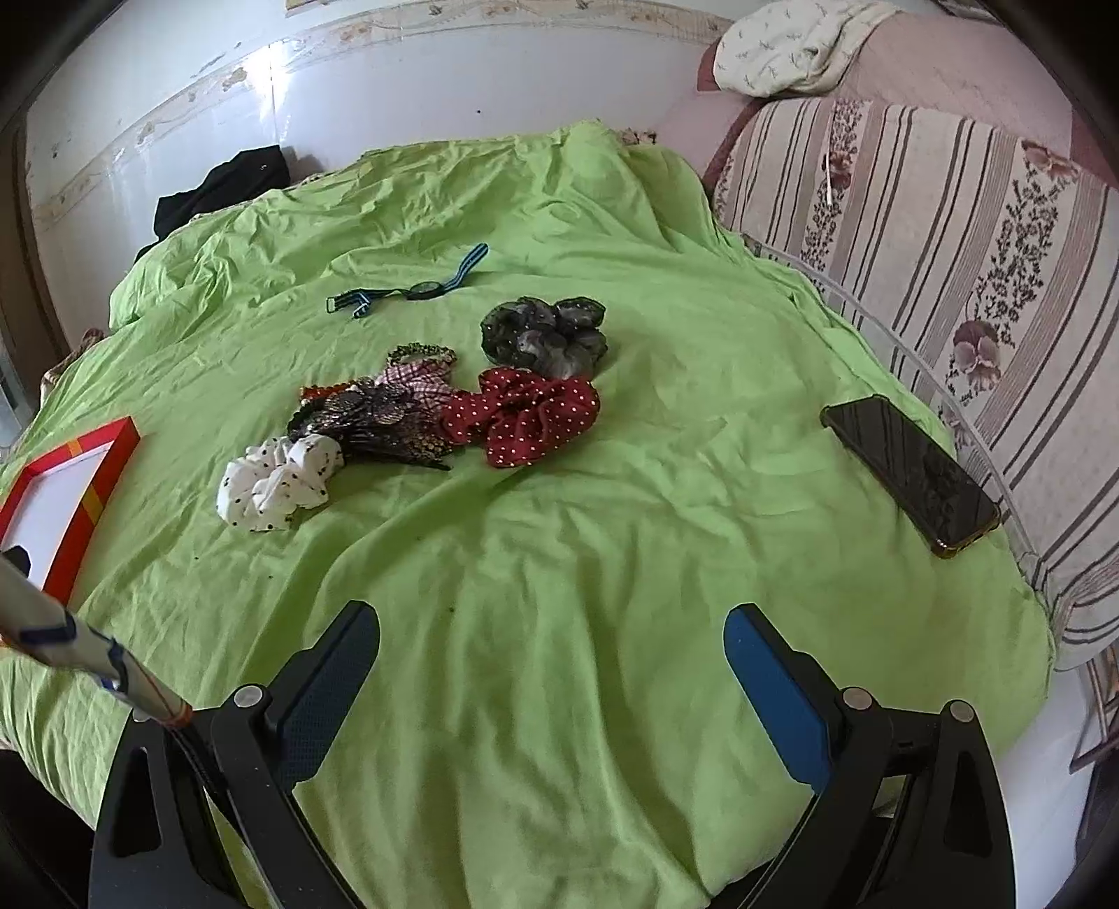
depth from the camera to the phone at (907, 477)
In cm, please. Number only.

22.4

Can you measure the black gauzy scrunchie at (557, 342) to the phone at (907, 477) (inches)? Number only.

10.6

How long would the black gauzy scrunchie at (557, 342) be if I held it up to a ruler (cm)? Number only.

9.2

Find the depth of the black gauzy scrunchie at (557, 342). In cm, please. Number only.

29.2

